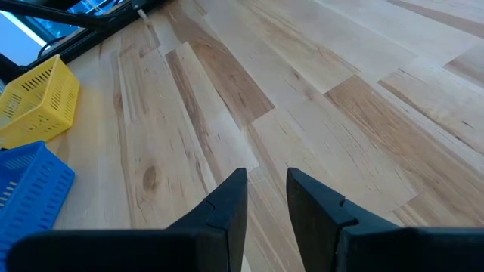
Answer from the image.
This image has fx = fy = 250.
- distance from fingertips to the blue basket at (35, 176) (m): 0.281
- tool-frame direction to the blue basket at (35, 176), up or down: down
